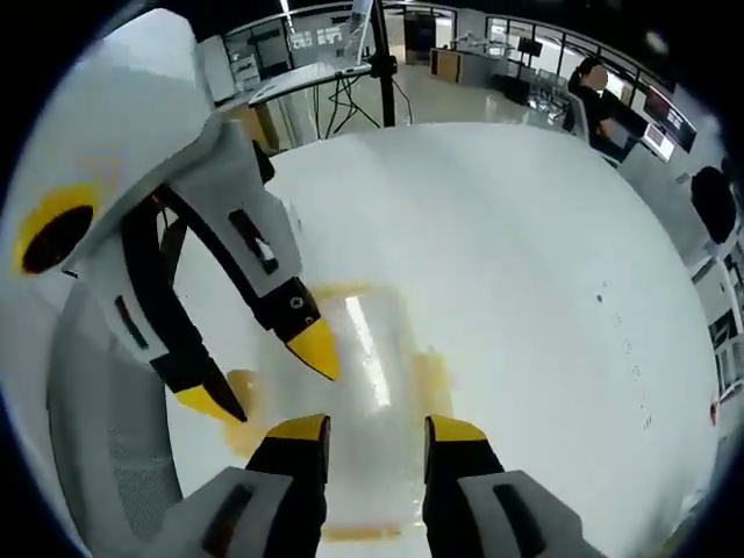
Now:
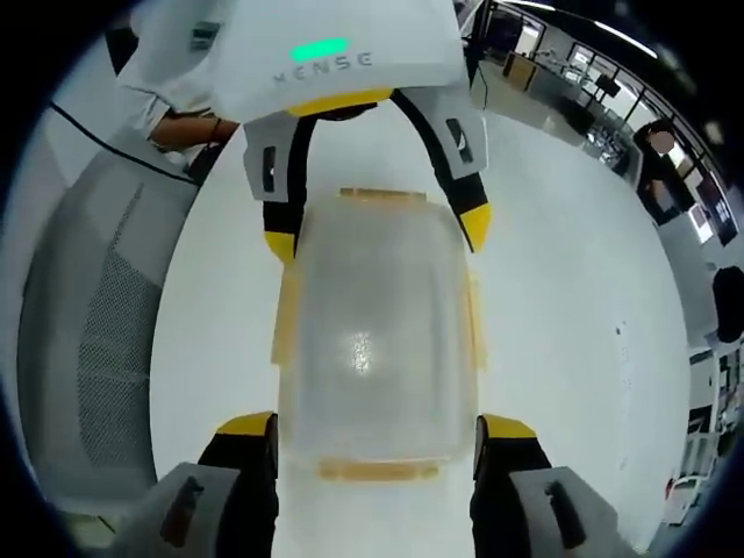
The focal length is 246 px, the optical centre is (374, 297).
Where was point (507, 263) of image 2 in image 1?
[453, 278]
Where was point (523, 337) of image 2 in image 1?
[486, 346]
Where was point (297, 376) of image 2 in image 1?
hidden
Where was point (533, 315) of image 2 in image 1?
[492, 321]
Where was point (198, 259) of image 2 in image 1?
hidden
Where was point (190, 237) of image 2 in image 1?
hidden
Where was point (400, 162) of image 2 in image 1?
[332, 214]
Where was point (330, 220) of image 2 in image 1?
hidden
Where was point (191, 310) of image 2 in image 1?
hidden
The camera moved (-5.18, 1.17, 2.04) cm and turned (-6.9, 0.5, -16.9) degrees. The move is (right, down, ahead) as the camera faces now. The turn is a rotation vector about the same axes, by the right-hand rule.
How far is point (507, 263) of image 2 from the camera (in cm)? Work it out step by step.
Match in image 1: (453, 278)
Lens distortion: too large to triangulate
Depth by eye ≈ 23.2 cm
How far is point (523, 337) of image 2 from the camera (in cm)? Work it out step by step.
Match in image 1: (486, 346)
Lens distortion: too large to triangulate
Depth by eye ≈ 20.4 cm
